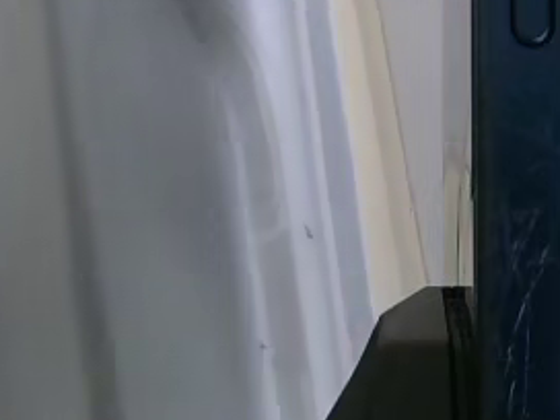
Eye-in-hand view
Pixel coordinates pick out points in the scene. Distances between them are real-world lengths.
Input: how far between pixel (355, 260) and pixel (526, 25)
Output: 150 mm
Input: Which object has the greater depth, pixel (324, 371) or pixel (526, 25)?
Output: Pixel (324, 371)
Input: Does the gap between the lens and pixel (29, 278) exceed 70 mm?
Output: Yes
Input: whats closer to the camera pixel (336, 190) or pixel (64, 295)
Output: Pixel (64, 295)
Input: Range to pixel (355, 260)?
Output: 208 mm
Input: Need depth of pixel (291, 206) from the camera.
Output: 185 mm
